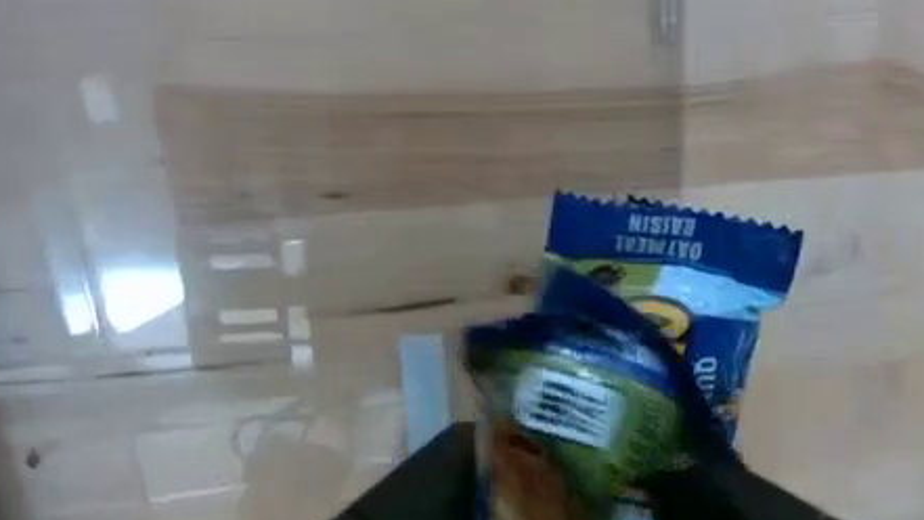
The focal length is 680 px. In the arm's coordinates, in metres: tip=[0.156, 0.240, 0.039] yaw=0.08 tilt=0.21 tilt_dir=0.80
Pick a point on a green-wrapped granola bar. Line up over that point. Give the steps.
Green-wrapped granola bar: pixel (562, 487)
Going straight down, the gripper lands at: (576, 461)
Offset right in the image ≈ -0.008 m
Offset up in the image ≈ 0.006 m, ignoring height (the point only appears below the landing spot because of the viewpoint)
Image right, in the arm's axes = (cos(yaw), sin(yaw)) = (cos(0.08), sin(0.08)) = (0.997, 0.080)
Image up, in the arm's axes = (-sin(yaw), cos(yaw)) = (-0.080, 0.997)
Move = offset right × image right + offset up × image up = -0.008 × (0.997, 0.080) + 0.006 × (-0.080, 0.997) = (-0.008, 0.005) m
Target = tip + move = (0.156, 0.240) + (-0.008, 0.005) = (0.148, 0.245) m
Length of the move = √((-0.008)² + 0.005²) = 0.009 m
Already lined up (within 0.02 m)? 0.009 < 0.02, so yes
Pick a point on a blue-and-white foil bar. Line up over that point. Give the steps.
Blue-and-white foil bar: pixel (688, 284)
Going straight down, the gripper lands at: (576, 461)
Offset right in the image ≈ 0.008 m
Offset up in the image ≈ 0.030 m
Image right, in the arm's axes = (cos(yaw), sin(yaw)) = (cos(0.08), sin(0.08)) = (0.997, 0.080)
Image up, in the arm's axes = (-sin(yaw), cos(yaw)) = (-0.080, 0.997)
Move = offset right × image right + offset up × image up = 0.008 × (0.997, 0.080) + 0.030 × (-0.080, 0.997) = (0.006, 0.031) m
Target = tip + move = (0.156, 0.240) + (0.006, 0.031) = (0.162, 0.271) m
Length of the move = √(0.006² + 0.031²) = 0.032 m
Already lined up (within 0.02 m)? 0.032 ≥ 0.02, so no
